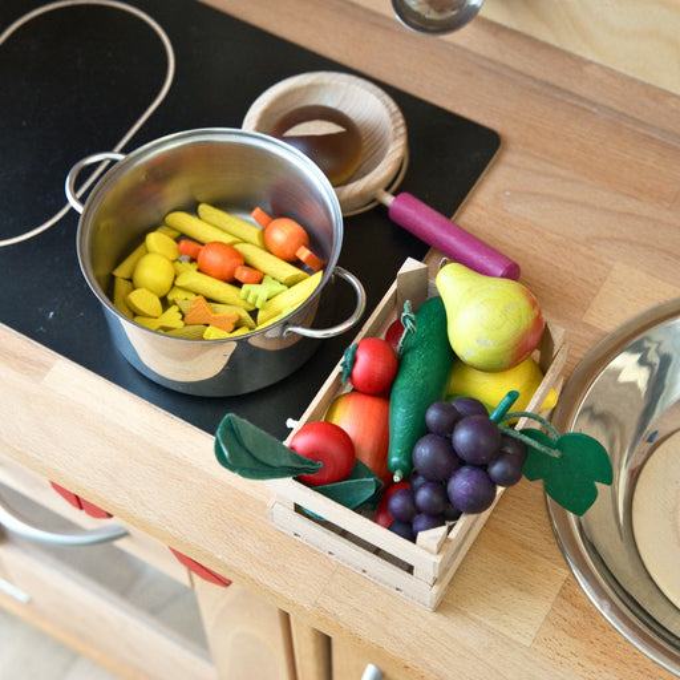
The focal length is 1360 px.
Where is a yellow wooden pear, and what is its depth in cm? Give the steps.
Pixel: (489, 318)
Edge pixels: (440, 270), (529, 355)
Size in the image = √((529 - 440)² + (355 - 270)²) = 123 px
Physical size ≈ 5.4 cm
Distance = focal length · physical size / size in the image = 1360 · 5.4 / 123 = 59.7 cm
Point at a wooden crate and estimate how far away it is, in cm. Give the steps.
Pixel: (360, 530)
Edge pixels: (360, 573), (426, 267)
Size in the image = √((426 - 360)² + (573 - 267)²) = 313 px
Physical size ≈ 13.7 cm
Distance = focal length · physical size / size in the image = 1360 · 13.7 / 313 = 59.5 cm
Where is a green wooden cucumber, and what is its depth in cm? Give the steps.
Pixel: (419, 383)
Edge pixels: (395, 480), (438, 296)
Size in the image = √((438 - 395)² + (480 - 296)²) = 189 px
Physical size ≈ 8.4 cm
Distance = focal length · physical size / size in the image = 1360 · 8.4 / 189 = 60.4 cm
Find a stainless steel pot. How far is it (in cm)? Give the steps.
Pixel: (238, 193)
Edge pixels: (153, 142), (278, 379)
Size in the image = √((278 - 153)² + (379 - 142)²) = 268 px
Physical size ≈ 13.5 cm
Distance = focal length · physical size / size in the image = 1360 · 13.5 / 268 = 68.5 cm
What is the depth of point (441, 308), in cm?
62.6
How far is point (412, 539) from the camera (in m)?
0.574
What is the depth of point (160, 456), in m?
0.645
